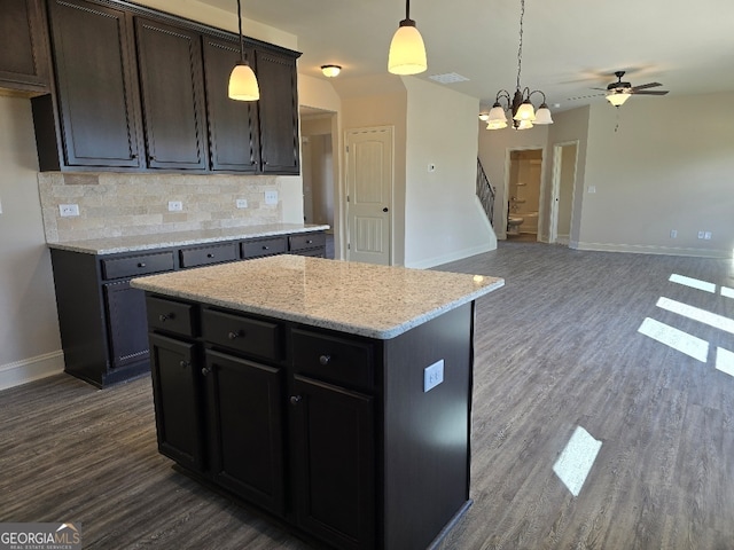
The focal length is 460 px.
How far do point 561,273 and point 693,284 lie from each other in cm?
163

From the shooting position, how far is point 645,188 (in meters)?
8.53

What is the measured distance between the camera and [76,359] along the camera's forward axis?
3.23m

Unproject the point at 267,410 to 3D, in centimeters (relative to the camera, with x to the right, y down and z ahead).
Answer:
(-36, 49, 166)

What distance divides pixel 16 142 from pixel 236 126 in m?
1.56

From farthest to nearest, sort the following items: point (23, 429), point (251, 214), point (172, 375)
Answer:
point (251, 214) → point (23, 429) → point (172, 375)

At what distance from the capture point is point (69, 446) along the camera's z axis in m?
2.39

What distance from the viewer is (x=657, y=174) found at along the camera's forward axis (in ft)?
27.5

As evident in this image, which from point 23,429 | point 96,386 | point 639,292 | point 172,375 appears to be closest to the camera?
point 172,375

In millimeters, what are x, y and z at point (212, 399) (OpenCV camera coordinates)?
(-615, 496, 1846)

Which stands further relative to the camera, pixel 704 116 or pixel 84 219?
pixel 704 116

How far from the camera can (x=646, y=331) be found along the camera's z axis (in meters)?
4.18

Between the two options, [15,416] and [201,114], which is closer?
[15,416]

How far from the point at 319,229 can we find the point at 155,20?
2036 mm

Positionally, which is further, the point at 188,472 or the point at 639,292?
the point at 639,292

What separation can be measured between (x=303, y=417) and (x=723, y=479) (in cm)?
194

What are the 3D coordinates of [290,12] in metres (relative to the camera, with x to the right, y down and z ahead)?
(-0.66, -2.29, 4.03)

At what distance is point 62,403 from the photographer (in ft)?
9.39

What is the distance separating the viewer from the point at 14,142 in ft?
9.82

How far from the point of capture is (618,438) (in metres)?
2.44

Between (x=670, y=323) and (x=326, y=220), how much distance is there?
8642 mm

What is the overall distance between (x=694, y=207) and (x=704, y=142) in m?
1.11

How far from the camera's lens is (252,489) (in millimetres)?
1790
